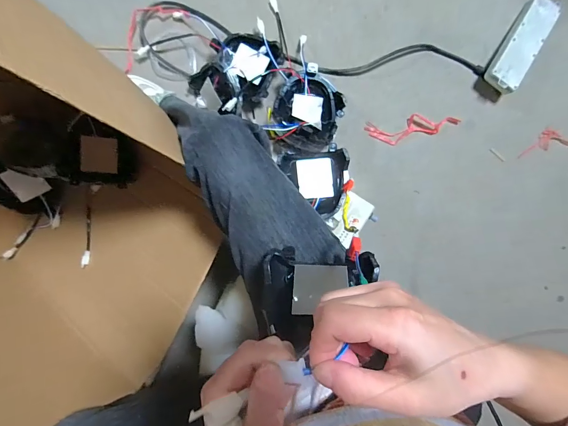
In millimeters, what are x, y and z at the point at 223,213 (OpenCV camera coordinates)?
(-80, 2, 428)

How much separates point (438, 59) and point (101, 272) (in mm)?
931

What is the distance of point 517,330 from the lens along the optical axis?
2.731ft

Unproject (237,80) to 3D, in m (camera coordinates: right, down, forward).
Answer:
(-0.097, -0.274, 0.684)

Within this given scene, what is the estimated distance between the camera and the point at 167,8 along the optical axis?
30.27 inches

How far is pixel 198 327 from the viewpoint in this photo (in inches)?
22.28

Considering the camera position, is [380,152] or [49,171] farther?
[380,152]

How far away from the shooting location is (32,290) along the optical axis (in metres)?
0.72

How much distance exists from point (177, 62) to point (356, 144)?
1.541 feet

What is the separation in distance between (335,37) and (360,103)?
163 mm

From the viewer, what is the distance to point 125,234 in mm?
726

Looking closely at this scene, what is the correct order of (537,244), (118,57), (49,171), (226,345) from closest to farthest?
(226,345), (49,171), (118,57), (537,244)

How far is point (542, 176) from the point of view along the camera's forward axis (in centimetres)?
84.3

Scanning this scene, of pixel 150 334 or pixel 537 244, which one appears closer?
pixel 150 334

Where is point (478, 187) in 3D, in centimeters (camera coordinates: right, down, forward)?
(51.3, -6.4, 83.2)

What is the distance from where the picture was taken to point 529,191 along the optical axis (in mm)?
853

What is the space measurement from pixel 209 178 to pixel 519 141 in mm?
804

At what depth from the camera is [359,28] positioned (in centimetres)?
78.4

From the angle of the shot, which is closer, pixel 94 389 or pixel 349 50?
pixel 94 389

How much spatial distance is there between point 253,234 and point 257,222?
18 millimetres

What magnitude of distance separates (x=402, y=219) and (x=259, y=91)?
47.3cm

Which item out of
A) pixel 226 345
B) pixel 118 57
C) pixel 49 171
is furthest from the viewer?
pixel 118 57

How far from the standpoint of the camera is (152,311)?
2.221 ft
